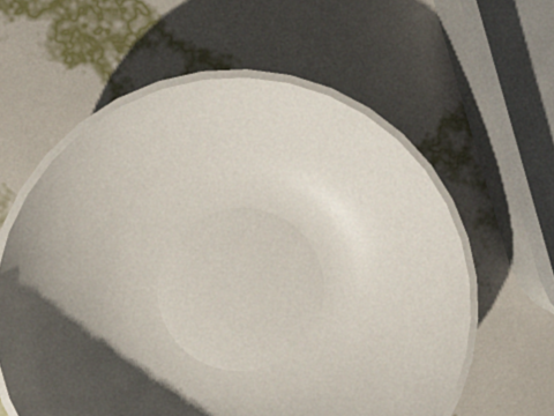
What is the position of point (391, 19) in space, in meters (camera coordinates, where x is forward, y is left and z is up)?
(0.270, -0.052, 0.085)

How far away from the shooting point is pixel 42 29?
0.263 m

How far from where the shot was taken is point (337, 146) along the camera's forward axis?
0.821 feet

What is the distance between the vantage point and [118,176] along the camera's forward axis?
0.823ft

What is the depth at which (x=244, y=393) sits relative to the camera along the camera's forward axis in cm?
27.8

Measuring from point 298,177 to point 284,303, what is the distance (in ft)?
0.190

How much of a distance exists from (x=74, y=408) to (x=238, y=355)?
0.071 meters

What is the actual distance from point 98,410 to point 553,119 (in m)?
0.239

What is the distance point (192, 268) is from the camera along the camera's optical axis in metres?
0.272

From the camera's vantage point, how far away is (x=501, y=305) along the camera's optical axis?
0.935ft

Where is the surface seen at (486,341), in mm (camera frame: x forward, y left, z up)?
(286, -100, -64)

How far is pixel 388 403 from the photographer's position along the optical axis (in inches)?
10.24

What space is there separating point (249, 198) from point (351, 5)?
0.098m

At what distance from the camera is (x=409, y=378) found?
25.8cm
